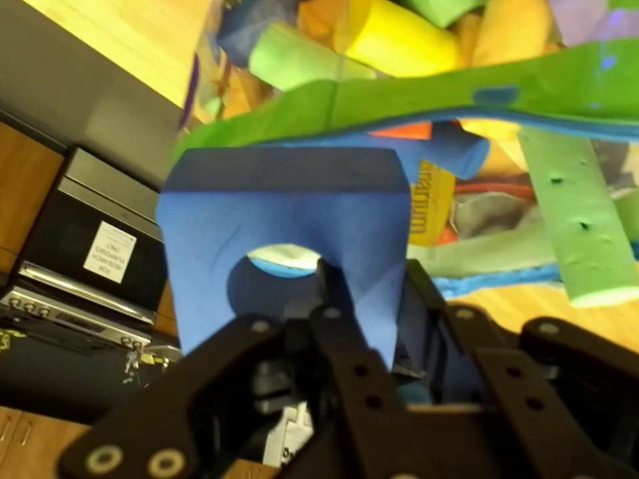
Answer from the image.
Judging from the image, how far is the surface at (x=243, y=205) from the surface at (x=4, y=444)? 294.0 cm
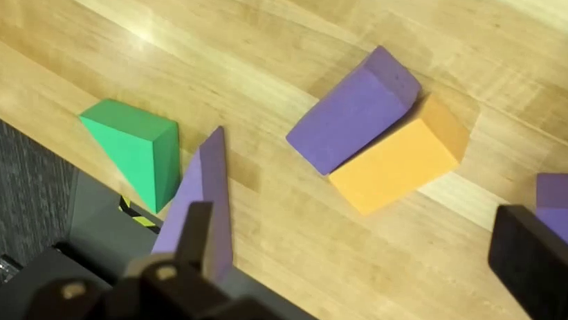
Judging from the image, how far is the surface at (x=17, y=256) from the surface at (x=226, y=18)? 282.3 cm
